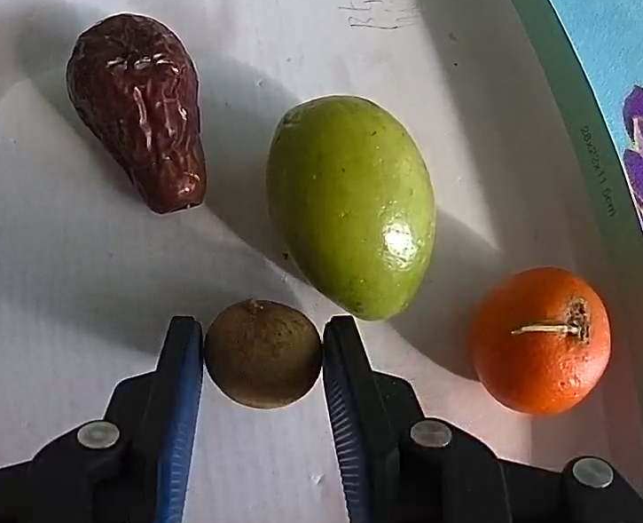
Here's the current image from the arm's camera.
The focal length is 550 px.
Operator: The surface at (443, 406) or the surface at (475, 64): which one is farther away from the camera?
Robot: The surface at (475, 64)
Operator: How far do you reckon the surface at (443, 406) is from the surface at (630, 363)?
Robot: 0.053 m
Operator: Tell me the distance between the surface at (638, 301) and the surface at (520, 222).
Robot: 0.042 m
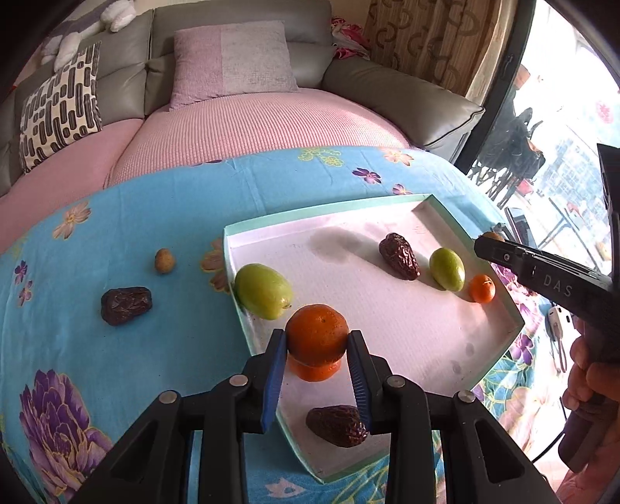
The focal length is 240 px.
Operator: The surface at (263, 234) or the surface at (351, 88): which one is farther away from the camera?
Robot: The surface at (351, 88)
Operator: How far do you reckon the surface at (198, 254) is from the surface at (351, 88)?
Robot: 0.791 m
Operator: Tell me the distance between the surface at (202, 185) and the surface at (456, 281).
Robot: 0.335 m
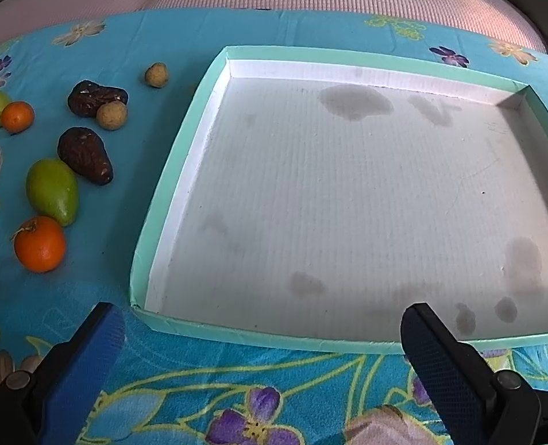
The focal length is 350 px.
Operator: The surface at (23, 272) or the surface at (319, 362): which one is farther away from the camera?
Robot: The surface at (23, 272)
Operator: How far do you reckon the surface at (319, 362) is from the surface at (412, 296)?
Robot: 0.061 m
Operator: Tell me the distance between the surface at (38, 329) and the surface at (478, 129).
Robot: 0.346 m
